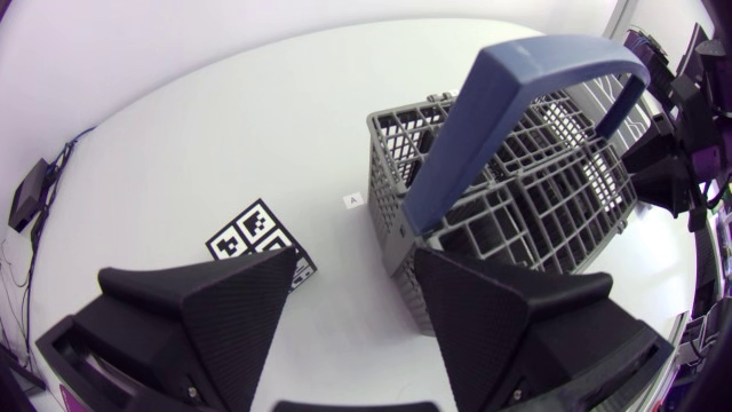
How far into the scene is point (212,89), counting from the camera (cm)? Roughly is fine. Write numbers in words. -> thirty-six centimetres
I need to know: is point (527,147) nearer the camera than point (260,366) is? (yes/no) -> no
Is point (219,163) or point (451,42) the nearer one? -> point (219,163)
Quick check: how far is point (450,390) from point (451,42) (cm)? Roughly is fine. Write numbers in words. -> fifty-five centimetres
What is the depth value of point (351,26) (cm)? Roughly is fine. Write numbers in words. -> forty-six centimetres
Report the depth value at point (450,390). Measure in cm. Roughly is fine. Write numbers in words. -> seventeen centimetres
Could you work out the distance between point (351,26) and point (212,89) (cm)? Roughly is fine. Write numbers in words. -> thirty centimetres
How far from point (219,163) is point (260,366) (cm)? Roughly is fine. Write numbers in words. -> twenty-seven centimetres
